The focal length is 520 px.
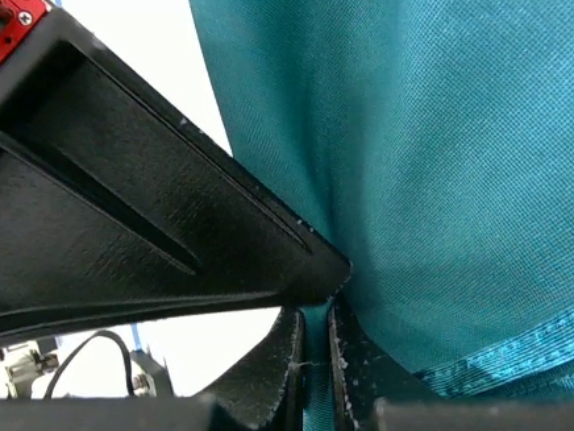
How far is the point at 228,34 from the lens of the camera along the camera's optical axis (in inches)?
5.41

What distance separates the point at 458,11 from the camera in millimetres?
96

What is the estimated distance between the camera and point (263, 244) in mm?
119

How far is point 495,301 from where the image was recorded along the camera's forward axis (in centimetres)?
10.3

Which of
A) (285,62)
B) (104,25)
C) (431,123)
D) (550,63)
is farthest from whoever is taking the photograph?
(104,25)

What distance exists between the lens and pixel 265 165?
139 millimetres

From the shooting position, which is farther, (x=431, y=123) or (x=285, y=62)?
(x=285, y=62)

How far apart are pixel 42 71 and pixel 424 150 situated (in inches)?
2.98

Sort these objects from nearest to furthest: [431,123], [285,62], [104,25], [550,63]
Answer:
[550,63] → [431,123] → [285,62] → [104,25]

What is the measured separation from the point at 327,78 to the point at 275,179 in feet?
0.096

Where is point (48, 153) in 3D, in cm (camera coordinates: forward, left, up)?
(10.4, 4.6, 1.2)

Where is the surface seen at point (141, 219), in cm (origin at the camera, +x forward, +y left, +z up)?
(11.2, 3.1, -0.1)

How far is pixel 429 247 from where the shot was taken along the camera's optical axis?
11.3 centimetres

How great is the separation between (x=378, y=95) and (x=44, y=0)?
0.229ft

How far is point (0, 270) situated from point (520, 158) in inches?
4.12

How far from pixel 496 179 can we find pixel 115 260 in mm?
81

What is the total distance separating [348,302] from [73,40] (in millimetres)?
90

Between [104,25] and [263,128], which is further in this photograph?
[104,25]

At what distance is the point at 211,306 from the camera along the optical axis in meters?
0.120

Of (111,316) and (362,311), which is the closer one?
(111,316)

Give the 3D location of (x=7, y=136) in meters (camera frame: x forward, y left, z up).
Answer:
(0.099, 0.052, 0.015)

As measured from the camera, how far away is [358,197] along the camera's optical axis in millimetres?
131

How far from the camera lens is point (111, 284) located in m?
0.114
